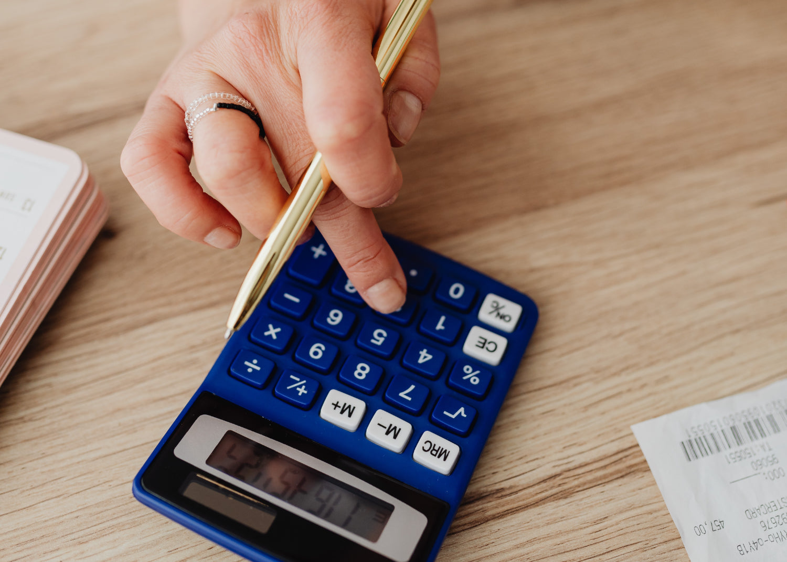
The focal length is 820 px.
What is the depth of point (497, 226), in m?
0.289
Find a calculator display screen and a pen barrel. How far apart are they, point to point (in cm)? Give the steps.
Calculator display screen: pixel (300, 486), depth ~ 23.3 cm
Pen barrel: pixel (280, 240), depth ~ 22.2 cm
Gap across the image ~ 7.0 cm
Depth gap = 23.3 - 22.2 = 1.1 cm
Total distance = sqrt(gap across the image**2 + depth gap**2) = sqrt(7.0**2 + 1.1**2) = 7.1 cm
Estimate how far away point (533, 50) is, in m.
0.331
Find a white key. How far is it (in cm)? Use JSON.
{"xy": [389, 431], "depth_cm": 24.0}
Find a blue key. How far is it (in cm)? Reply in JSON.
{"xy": [311, 261], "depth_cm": 27.1}
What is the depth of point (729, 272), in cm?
27.8
